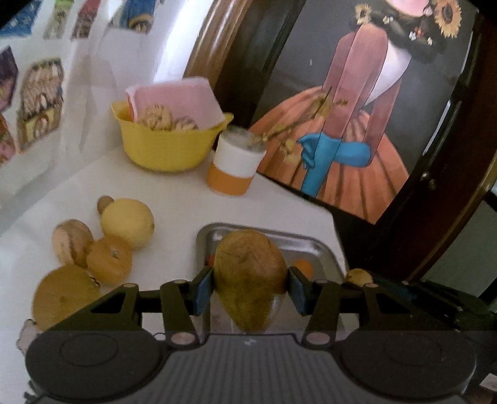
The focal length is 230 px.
- Which direction, right or left in the image, do you nudge the framed painting to move it farther from the white-and-orange cup?
= right
- To slide the white-and-orange cup toward the lemon, which way should I push it, left or right, from the camera's view?
= left
- Measuring in pixels up from the bottom edge of the photo, is the white-and-orange cup at a lesser height than the bigger yellow fruit located at (64, 297)?
= no
- If this photo were rotated 180 degrees, which side of the framed painting would the lemon be on: right or left?
= right
- Which half of the frame is the worse place to drop a tool that must not touch the part of the yellow bowl located at (165, 146), right or left?
= left
- With depth measured from the camera, does `depth(the framed painting) < depth(the bigger yellow fruit located at (64, 297))` hold?
= no
